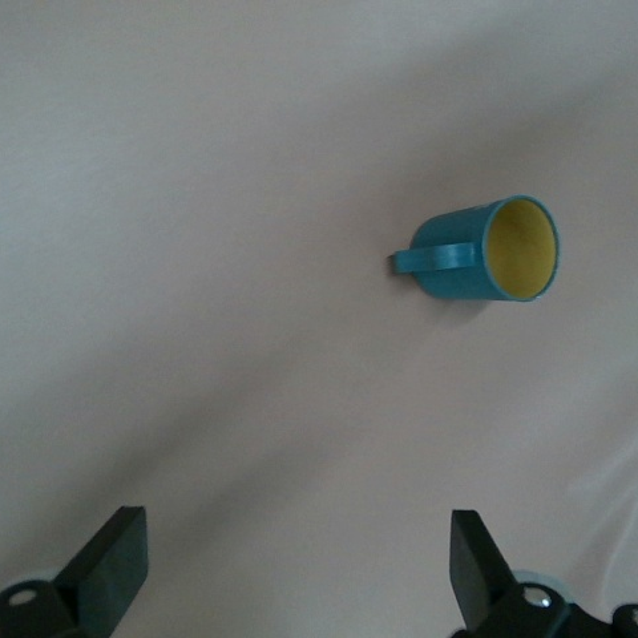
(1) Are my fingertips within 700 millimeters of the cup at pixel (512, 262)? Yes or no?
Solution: Yes
